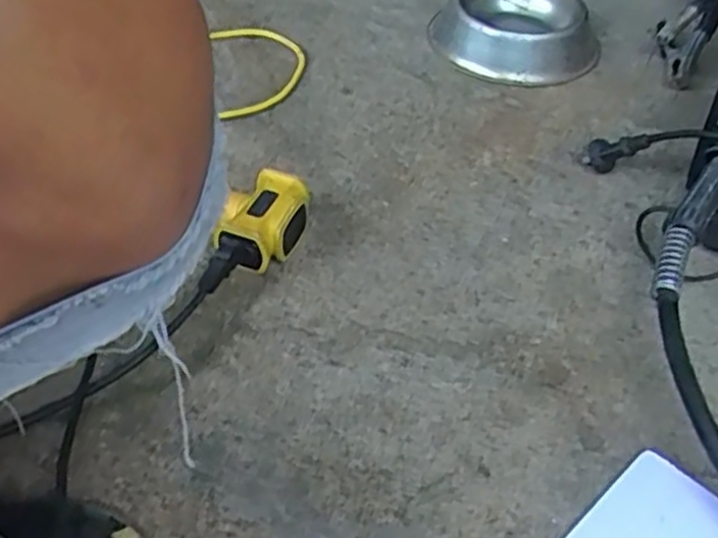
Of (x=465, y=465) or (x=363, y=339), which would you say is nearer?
(x=465, y=465)

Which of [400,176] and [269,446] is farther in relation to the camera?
[400,176]

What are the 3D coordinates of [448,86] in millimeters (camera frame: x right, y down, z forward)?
(98, -200, 846)

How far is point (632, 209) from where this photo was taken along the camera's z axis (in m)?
0.720

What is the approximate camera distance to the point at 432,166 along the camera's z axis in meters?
0.754

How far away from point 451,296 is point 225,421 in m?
0.208

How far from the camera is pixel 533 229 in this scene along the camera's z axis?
69.9 cm

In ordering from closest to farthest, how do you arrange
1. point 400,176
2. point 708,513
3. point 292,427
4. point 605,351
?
point 708,513
point 292,427
point 605,351
point 400,176

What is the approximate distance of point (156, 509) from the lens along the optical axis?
19.70 inches

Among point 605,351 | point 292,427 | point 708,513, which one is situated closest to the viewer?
point 708,513

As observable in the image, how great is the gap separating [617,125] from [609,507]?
451mm

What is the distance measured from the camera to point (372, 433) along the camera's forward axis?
543mm

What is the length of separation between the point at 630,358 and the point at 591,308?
0.054 m

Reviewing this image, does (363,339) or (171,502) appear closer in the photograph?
(171,502)

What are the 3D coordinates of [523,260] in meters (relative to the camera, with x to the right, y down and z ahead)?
(0.143, -0.008, 0.672)

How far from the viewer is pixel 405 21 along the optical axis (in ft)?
3.178

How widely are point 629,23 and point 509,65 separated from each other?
0.746 ft

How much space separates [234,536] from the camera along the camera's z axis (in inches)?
19.28

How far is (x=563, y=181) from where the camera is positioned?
749 millimetres

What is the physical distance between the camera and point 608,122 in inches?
32.33

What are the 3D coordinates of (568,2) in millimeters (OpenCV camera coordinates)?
(250, -318, 918)

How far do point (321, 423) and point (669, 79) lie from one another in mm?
589

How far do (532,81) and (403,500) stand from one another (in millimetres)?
532
